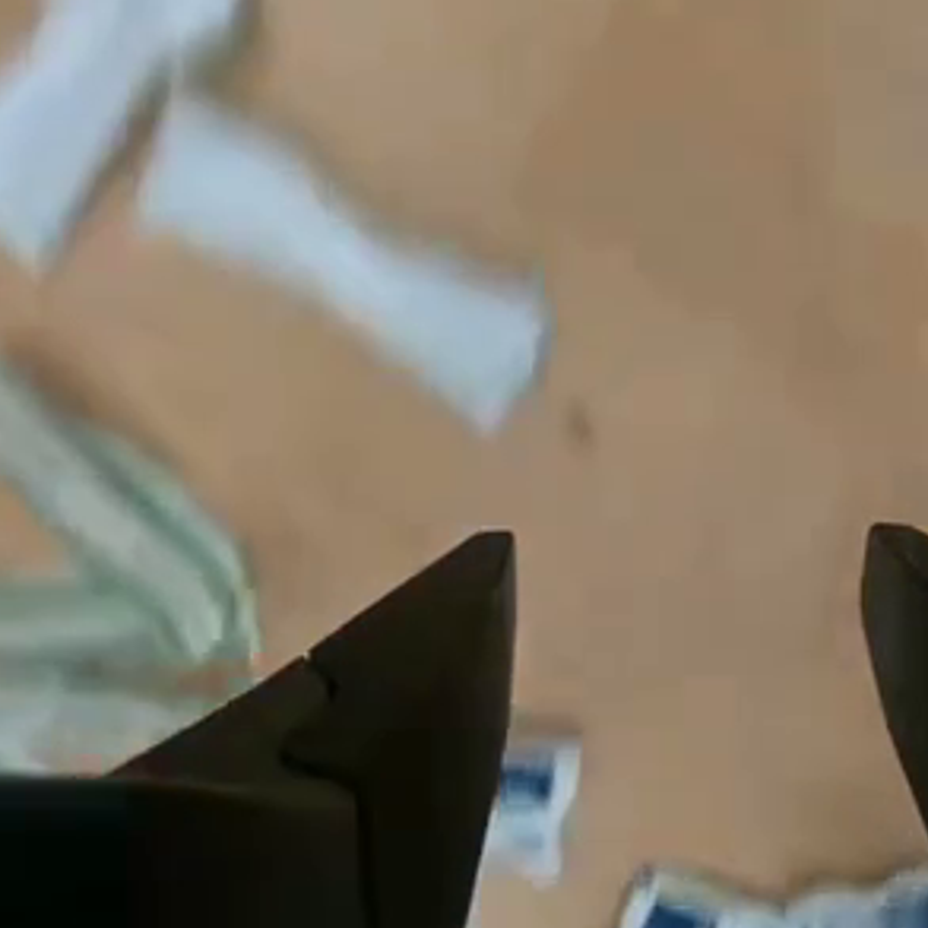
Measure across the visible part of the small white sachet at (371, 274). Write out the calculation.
Physical size ≈ 9.1 cm
Endpoints: (155, 143), (537, 375)
Apparent size = √((537 - 155)² + (375 - 143)²) = 447 px
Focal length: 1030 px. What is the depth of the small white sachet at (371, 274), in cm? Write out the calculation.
Distance = focal length · physical size / apparent size = 1030 · 9.1 / 447 = 21.0 cm
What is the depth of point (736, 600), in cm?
24.5
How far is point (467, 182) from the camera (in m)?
0.209
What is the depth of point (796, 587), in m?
0.243
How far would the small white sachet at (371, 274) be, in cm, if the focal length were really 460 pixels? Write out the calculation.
Distance = focal length · physical size / apparent size = 460 · 9.1 / 447 = 9.4 cm
